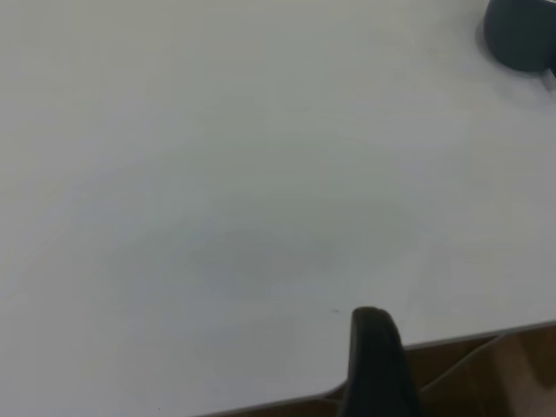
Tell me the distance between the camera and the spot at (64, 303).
47.3 centimetres
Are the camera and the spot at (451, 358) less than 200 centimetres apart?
yes
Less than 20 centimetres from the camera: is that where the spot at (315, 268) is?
no
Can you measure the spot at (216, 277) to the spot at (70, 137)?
19.7 centimetres
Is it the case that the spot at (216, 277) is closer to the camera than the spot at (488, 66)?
yes
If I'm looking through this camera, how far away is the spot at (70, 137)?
54.5 centimetres
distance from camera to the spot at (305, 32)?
60.1 centimetres
